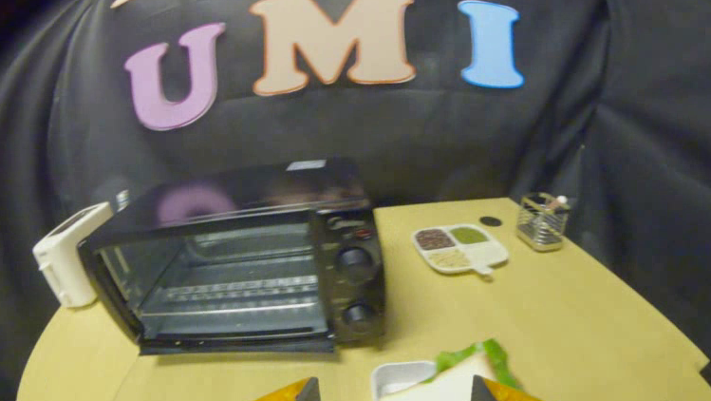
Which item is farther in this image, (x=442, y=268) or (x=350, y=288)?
(x=442, y=268)

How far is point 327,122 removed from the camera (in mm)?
709

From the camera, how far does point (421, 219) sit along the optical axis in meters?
0.67

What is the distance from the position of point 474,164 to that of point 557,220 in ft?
0.99

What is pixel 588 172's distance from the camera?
0.79 meters

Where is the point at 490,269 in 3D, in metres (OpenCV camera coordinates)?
(0.215, 0.121, 0.453)

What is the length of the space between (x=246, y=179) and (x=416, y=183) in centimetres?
46.9

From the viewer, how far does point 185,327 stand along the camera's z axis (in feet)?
1.12

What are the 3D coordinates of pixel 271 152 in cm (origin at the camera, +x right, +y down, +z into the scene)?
(-20.1, -13.8, 72.9)

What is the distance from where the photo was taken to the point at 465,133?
72.9cm

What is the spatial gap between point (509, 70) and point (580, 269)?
574mm

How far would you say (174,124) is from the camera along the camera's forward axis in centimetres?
67.9

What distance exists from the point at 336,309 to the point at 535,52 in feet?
2.75

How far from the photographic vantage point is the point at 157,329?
1.100 feet

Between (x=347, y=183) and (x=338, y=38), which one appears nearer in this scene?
(x=347, y=183)

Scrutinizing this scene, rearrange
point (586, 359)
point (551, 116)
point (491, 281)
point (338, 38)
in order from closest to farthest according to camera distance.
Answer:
point (586, 359), point (491, 281), point (338, 38), point (551, 116)

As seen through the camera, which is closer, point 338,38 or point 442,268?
point 442,268

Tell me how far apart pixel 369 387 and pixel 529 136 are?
78.3cm

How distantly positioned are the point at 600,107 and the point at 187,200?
41.83 inches

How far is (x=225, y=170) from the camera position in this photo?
2.421ft

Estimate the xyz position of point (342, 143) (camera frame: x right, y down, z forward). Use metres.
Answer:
(-0.034, -0.155, 0.731)

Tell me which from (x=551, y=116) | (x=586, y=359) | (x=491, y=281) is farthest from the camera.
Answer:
(x=551, y=116)

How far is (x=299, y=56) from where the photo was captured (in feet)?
2.09
